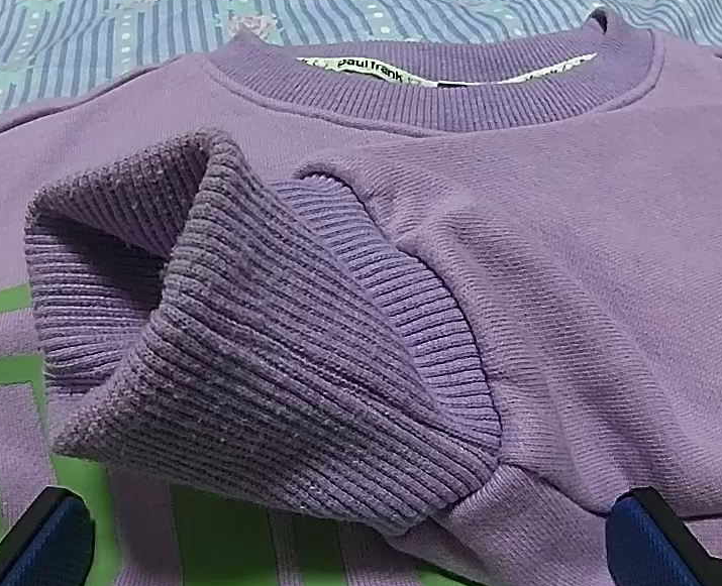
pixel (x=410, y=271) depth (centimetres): 10.7
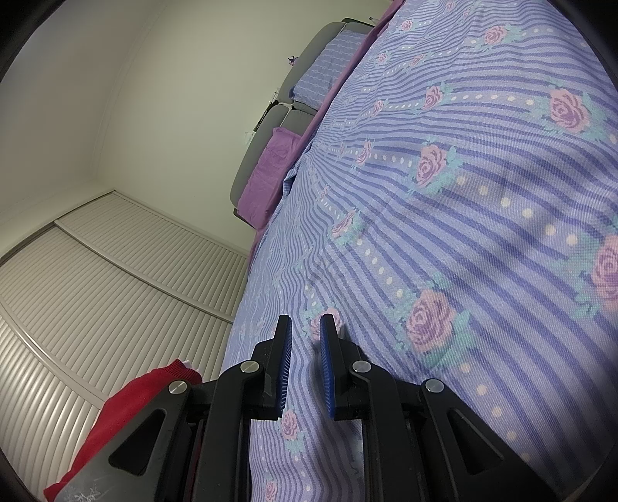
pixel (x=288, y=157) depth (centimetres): 169.9
